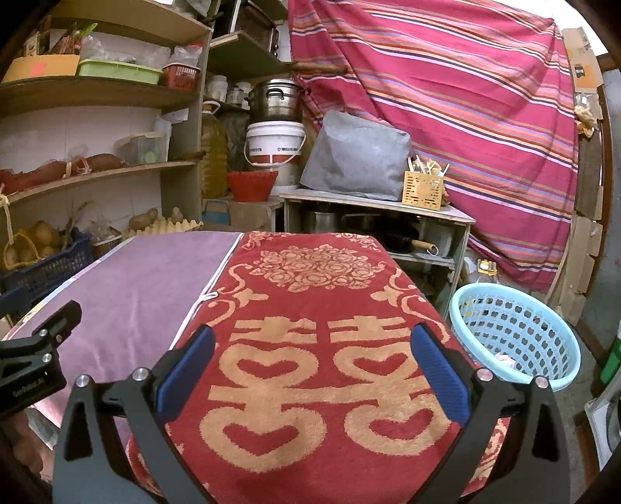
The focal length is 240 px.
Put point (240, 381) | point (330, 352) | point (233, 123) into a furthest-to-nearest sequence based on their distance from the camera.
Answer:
1. point (233, 123)
2. point (330, 352)
3. point (240, 381)

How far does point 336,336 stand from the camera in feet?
0.85

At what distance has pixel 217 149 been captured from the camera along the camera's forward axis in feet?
3.31

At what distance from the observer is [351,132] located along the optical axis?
0.89m

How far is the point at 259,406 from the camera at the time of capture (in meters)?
0.17

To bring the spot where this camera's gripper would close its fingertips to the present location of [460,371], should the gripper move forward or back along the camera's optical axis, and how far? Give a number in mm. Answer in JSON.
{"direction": "back", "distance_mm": 61}

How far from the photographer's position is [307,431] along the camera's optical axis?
0.486ft

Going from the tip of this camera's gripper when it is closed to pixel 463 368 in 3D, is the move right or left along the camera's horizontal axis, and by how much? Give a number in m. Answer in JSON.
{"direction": "right", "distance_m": 0.056}

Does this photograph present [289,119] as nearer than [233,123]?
Yes

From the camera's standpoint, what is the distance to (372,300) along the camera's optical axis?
33.5 cm

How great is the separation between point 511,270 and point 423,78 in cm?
119.7

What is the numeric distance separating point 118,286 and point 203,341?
37.6 cm

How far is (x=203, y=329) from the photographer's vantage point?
100 millimetres

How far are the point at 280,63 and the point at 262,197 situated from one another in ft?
2.65

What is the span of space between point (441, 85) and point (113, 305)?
4.953 ft

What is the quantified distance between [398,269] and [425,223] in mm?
642

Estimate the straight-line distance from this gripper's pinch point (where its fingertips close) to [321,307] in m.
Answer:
0.19

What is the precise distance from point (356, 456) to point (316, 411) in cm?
5.3

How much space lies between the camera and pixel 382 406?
17.1 cm

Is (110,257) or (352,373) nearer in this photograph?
(352,373)

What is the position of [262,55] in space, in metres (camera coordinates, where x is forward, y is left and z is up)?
(0.871, 0.244, 1.001)

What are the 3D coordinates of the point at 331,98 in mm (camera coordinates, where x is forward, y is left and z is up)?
(1089, -108, 840)

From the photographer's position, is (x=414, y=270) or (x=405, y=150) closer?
(x=405, y=150)

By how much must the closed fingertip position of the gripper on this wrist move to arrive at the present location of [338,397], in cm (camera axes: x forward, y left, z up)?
(5.2, -2.2, -8.9)

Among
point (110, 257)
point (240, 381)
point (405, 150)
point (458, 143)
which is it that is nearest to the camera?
point (240, 381)

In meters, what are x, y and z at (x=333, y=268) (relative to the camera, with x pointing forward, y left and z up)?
(0.434, -0.041, -0.026)

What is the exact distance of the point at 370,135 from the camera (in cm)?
85.6
